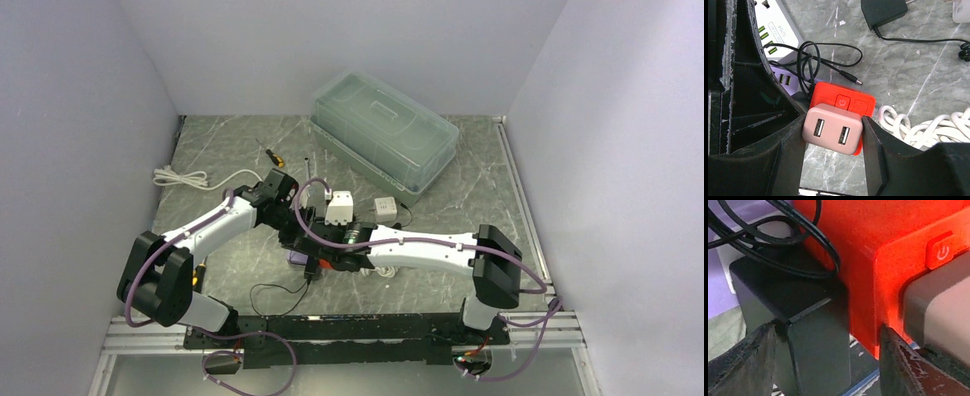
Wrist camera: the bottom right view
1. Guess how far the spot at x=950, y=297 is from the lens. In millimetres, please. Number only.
125
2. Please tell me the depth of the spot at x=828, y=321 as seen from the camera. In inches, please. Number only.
5.7
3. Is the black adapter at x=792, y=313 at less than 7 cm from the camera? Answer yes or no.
no
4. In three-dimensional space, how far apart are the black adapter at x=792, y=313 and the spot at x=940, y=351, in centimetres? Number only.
5.3
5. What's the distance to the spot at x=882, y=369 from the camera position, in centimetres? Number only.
13.1
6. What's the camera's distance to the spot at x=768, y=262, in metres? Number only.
0.147
